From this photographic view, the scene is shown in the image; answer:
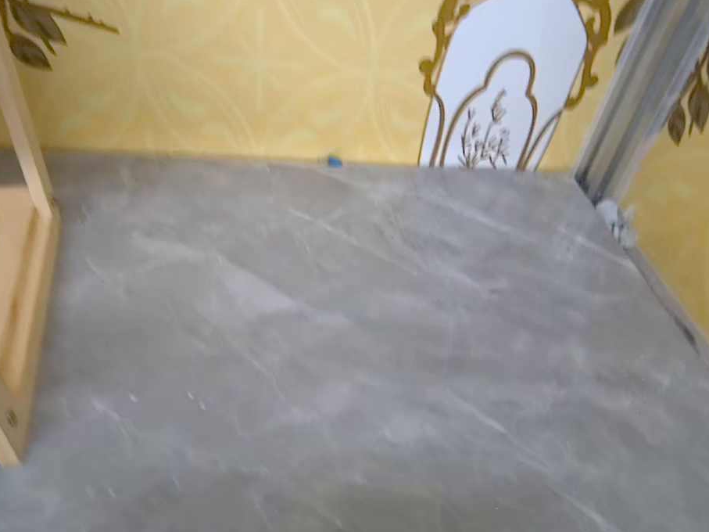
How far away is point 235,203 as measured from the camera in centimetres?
41.3

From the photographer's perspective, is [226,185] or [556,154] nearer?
[226,185]

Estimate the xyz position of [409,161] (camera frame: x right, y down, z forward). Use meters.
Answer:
(0.051, -0.089, 0.525)

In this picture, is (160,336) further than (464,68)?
No

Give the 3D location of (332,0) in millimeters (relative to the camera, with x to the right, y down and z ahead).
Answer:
(-18, -187, 437)

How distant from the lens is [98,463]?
237mm

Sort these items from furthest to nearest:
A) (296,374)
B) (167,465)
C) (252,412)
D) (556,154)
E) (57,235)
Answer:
1. (556,154)
2. (57,235)
3. (296,374)
4. (252,412)
5. (167,465)

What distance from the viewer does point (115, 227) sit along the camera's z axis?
367mm

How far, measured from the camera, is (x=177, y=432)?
0.26 m

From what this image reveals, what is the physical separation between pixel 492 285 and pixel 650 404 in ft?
0.40

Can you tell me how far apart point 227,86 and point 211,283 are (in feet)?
0.62

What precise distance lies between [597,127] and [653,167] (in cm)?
6.0

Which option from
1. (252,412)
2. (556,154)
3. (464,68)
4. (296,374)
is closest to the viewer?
(252,412)

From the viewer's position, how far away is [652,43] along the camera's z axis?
474mm

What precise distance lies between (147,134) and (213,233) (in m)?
0.14

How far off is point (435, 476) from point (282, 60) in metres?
0.34

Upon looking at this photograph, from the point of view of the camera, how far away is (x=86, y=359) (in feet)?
0.91

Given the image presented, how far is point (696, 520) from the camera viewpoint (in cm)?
26.9

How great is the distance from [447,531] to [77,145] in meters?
0.41

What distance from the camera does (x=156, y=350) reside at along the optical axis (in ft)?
0.96

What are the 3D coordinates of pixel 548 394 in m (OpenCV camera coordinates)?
(0.117, 0.074, 0.318)

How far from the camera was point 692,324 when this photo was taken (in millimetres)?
399

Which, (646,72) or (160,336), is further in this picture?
(646,72)
